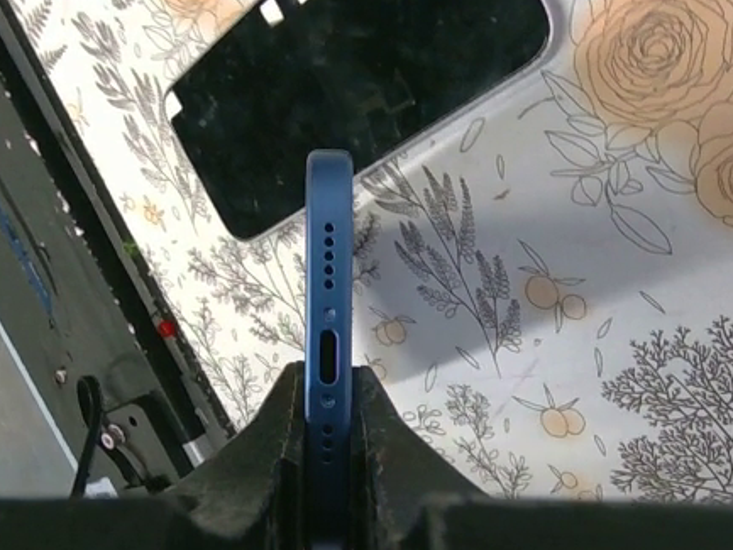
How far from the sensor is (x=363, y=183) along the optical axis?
0.791ft

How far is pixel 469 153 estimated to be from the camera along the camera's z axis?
0.712 feet

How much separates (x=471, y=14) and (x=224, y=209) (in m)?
0.122

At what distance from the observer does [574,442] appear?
0.750 ft

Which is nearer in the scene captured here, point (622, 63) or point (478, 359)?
point (622, 63)

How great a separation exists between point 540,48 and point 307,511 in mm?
144

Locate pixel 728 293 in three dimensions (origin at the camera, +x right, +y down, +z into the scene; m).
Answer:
(0.102, 0.005, 0.190)

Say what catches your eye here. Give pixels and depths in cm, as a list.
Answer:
- black phone [361, 53]: 21.6 cm

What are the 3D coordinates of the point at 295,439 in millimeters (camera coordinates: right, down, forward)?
(-11, 25, 101)

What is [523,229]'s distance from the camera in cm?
21.5

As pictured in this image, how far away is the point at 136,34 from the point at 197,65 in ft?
0.157

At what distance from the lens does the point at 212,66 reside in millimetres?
246

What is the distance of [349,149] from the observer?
0.750ft

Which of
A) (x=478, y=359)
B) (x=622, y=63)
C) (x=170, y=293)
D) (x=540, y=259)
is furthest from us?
(x=170, y=293)

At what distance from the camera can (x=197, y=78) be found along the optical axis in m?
0.251

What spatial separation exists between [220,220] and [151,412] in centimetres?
13.5

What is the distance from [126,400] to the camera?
361 millimetres

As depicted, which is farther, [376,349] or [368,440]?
[376,349]
